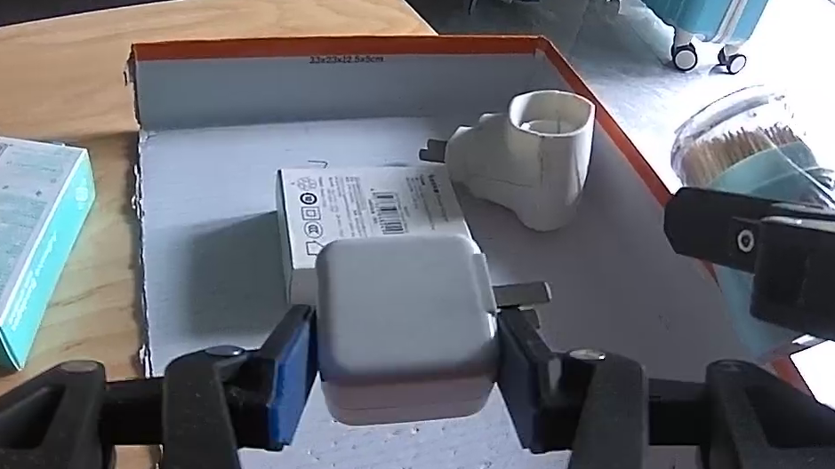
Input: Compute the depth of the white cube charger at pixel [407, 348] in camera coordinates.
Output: Around 124 millimeters.
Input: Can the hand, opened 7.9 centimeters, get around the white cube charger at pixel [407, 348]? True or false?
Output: True.
